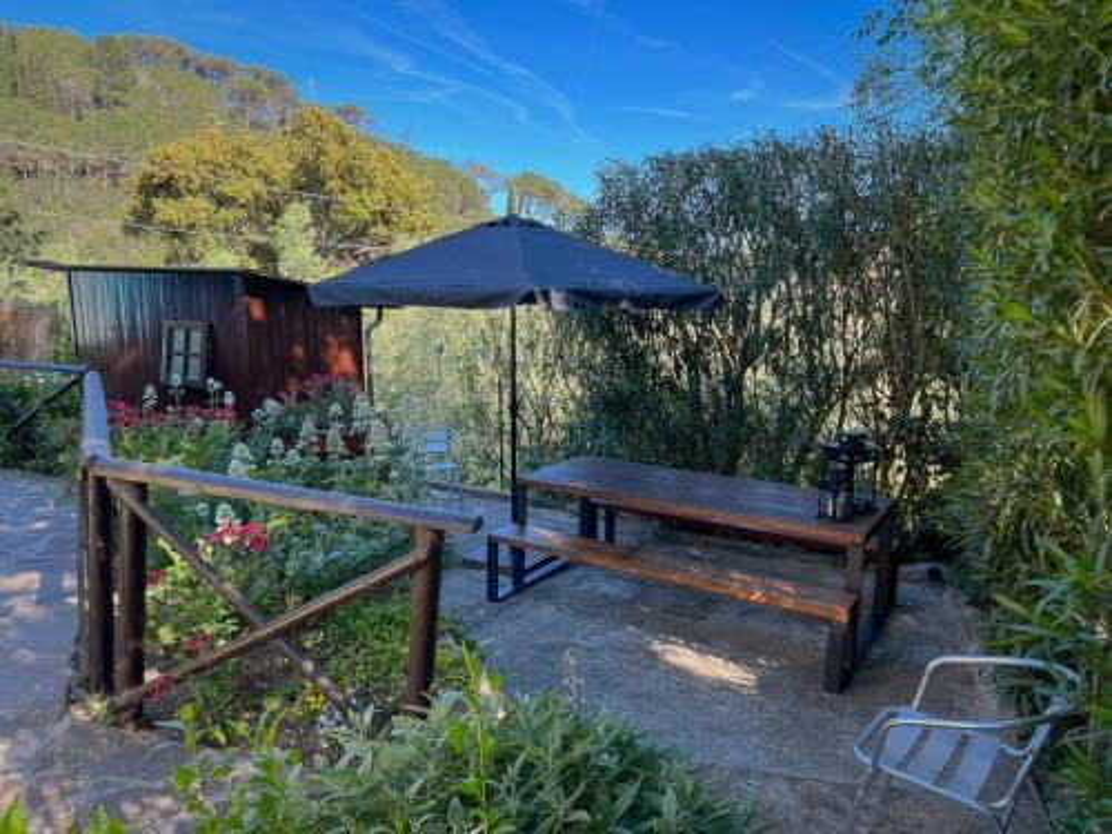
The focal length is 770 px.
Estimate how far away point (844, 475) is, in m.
3.139
